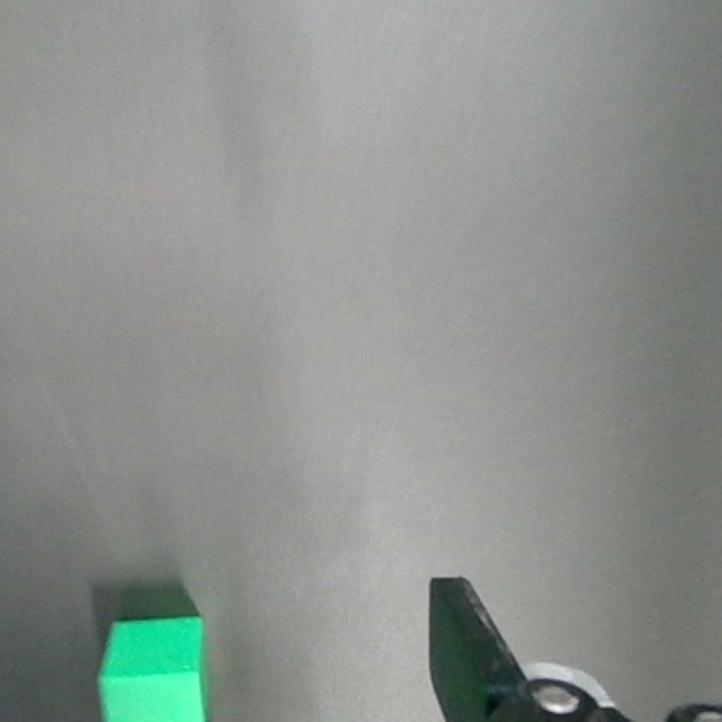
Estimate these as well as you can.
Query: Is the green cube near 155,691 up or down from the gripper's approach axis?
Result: Down.
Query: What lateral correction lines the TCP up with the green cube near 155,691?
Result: 26mm left.
